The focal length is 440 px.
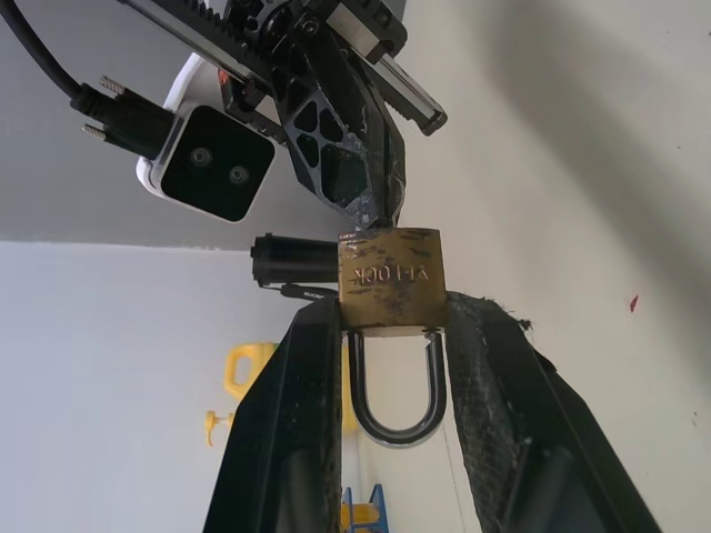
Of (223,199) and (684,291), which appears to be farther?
(223,199)

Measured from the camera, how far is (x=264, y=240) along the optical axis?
713 millimetres

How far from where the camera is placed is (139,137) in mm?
160

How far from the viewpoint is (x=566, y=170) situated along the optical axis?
8.18 inches

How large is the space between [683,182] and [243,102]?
150mm

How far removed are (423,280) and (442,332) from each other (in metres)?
0.016

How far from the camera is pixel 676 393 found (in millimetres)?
143

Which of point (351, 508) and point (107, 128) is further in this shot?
point (351, 508)

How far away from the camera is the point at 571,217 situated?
0.202m

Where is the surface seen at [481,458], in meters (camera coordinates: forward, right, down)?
(0.073, 0.021, 0.031)

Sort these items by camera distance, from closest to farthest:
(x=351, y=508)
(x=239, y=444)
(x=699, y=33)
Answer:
(x=239, y=444) → (x=699, y=33) → (x=351, y=508)

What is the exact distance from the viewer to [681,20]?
147 mm

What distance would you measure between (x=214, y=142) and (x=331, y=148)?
0.240ft

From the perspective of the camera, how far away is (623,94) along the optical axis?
6.77 inches

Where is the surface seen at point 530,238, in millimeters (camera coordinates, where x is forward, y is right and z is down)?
(236, 96, -18)

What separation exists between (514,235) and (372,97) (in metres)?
0.164

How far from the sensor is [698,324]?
0.449ft

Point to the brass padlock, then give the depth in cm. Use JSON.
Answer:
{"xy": [390, 280], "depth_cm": 9.5}
